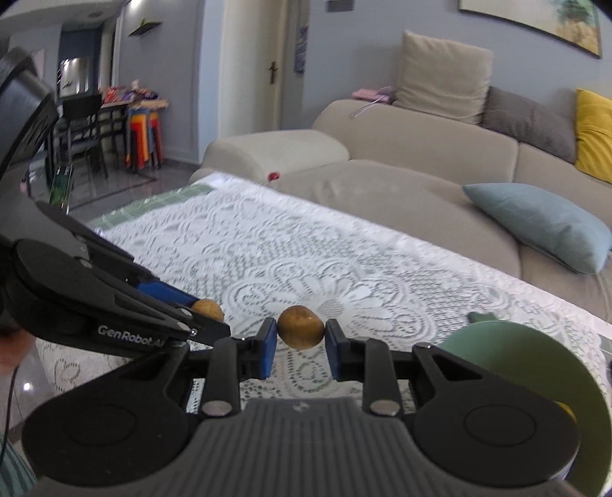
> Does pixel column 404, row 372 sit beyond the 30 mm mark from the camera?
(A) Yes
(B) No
(A)
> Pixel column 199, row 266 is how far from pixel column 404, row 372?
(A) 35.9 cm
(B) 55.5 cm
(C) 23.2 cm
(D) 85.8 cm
(A)
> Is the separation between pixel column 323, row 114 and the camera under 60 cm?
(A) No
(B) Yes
(A)
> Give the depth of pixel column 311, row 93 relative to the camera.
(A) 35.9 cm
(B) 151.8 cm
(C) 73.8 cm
(B)
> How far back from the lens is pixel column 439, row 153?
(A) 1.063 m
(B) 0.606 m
(A)
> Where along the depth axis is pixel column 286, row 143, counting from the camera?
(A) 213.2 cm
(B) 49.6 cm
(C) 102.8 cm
(C)
